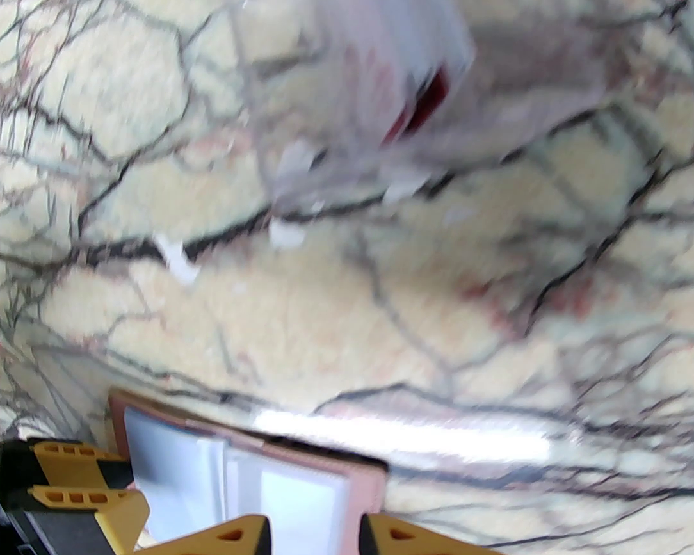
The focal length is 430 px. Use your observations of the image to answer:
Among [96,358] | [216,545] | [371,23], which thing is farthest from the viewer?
[96,358]

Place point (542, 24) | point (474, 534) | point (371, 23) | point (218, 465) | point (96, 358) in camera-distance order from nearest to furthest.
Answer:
point (371, 23), point (542, 24), point (474, 534), point (218, 465), point (96, 358)

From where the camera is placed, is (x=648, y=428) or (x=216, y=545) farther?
(x=648, y=428)

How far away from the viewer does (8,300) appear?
240 mm

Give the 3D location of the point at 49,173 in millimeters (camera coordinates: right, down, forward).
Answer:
(-184, -66, 213)

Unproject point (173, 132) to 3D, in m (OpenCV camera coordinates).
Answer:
(-0.082, -0.070, 0.186)

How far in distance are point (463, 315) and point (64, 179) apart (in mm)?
229

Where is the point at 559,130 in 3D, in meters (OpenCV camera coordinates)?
(0.083, -0.057, 0.143)

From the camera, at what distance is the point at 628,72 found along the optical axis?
0.426 feet

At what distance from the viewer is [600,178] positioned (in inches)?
5.53

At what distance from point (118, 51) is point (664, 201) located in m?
0.279

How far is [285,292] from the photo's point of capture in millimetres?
180

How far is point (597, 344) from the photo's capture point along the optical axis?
0.484ft

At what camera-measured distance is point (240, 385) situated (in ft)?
0.626

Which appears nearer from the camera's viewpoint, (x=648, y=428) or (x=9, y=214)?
(x=648, y=428)

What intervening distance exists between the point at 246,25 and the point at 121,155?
93 millimetres

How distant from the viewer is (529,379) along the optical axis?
0.514 ft

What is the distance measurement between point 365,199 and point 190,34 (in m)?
0.124

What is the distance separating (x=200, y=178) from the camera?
0.184 metres

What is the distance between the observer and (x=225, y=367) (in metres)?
0.192

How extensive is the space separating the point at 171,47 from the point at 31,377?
0.801ft

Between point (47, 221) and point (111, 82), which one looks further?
point (47, 221)

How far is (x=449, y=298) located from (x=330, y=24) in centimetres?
12.5
